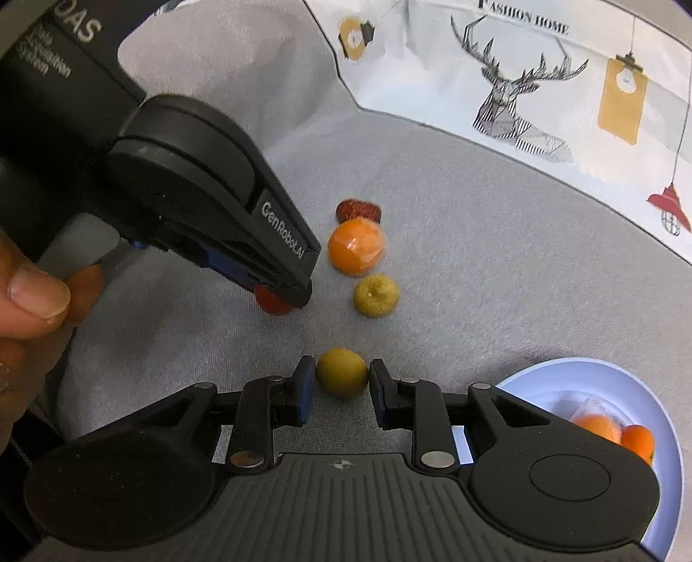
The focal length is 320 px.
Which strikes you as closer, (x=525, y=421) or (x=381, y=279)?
(x=525, y=421)

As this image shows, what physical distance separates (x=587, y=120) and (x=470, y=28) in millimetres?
196

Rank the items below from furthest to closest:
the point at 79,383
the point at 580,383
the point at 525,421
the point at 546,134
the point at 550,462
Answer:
the point at 546,134 > the point at 79,383 > the point at 580,383 > the point at 525,421 > the point at 550,462

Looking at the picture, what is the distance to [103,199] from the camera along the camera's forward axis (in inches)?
2.90

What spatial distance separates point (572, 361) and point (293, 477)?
0.558 feet

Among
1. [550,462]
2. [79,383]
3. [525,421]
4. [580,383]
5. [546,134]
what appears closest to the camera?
[550,462]

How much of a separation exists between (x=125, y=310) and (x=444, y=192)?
28.3 cm

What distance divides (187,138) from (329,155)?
0.258 metres

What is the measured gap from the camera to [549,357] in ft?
0.584

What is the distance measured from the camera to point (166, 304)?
217 millimetres

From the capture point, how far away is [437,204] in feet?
0.838

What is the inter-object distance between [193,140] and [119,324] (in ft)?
0.699

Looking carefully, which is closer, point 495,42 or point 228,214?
point 228,214

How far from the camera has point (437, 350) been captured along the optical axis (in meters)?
0.189

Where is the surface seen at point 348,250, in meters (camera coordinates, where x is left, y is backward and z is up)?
(-0.003, -0.202, 0.025)

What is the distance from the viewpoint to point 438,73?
0.356 meters

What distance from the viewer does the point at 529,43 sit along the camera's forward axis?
0.276m

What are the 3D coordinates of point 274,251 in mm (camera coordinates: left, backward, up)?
(21, -99, 12)

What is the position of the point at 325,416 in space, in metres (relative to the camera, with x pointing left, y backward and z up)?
(0.010, -0.172, -0.071)

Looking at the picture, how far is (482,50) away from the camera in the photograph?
0.316m

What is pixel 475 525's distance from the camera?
3.8cm

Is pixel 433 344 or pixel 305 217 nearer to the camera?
pixel 433 344

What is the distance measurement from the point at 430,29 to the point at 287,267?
0.444 meters
